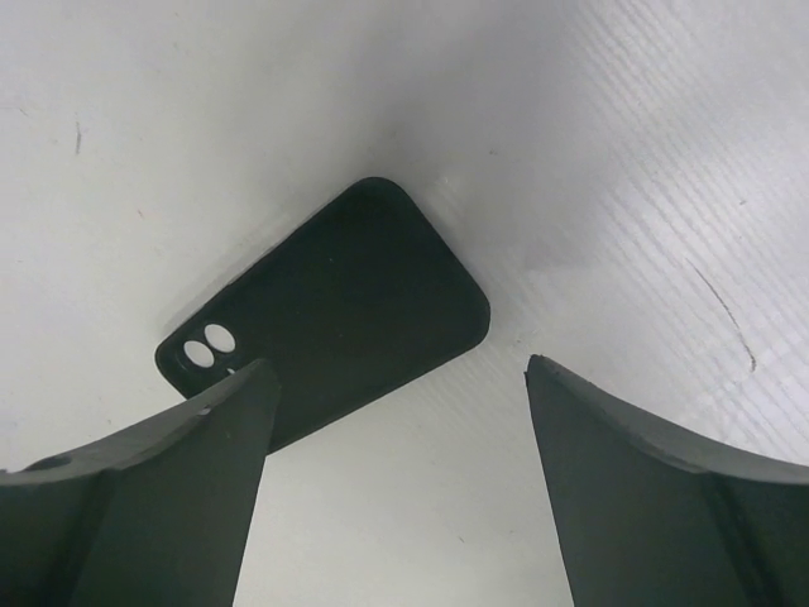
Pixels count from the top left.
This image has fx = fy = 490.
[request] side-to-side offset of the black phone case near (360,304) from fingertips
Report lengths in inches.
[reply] 0.6in left or so.
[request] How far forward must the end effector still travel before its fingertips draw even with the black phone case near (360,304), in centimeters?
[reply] Looks like 4.5cm.
